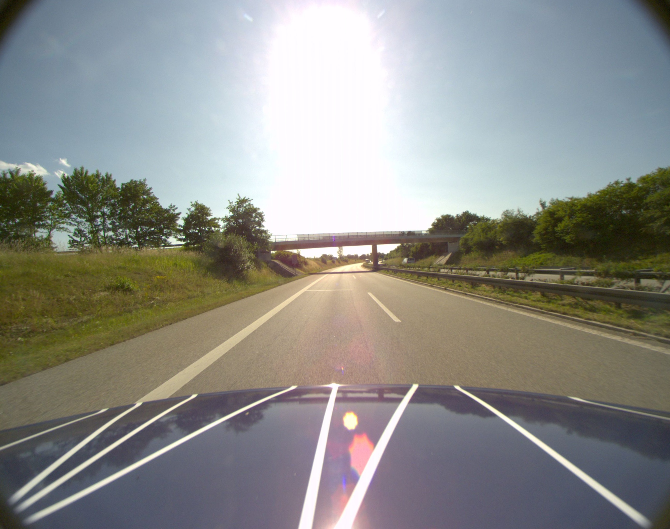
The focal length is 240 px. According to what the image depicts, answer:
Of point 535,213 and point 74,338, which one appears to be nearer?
point 74,338

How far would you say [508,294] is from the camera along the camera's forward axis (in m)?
9.09

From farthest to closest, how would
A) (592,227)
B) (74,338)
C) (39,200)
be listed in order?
1. (39,200)
2. (592,227)
3. (74,338)

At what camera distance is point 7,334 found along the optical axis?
621 centimetres

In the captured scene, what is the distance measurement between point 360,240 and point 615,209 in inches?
1327

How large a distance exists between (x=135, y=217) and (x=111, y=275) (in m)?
25.5

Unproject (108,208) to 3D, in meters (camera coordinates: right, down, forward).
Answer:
(-29.68, -7.64, 30.72)

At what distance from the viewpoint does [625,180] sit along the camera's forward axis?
67.7 feet

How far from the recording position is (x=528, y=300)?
7.89 m

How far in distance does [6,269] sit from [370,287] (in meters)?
15.8

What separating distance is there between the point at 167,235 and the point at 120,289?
25428 millimetres

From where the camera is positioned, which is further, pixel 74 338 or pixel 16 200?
pixel 16 200

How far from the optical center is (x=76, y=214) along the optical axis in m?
28.1

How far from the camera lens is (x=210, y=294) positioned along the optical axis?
15.2 m

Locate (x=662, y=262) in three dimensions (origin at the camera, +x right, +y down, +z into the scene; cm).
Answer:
(2346, -34, 1690)

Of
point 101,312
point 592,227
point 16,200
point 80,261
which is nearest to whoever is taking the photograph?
point 101,312

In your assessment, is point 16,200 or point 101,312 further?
point 16,200

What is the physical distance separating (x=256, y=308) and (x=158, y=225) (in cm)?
3170

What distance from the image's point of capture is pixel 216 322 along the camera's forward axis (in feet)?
23.0

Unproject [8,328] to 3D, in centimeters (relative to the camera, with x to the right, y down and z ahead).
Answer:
(-895, 168, 642)

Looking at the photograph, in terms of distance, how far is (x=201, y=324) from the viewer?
6.89 m

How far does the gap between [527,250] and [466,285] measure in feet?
90.0

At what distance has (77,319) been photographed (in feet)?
25.9
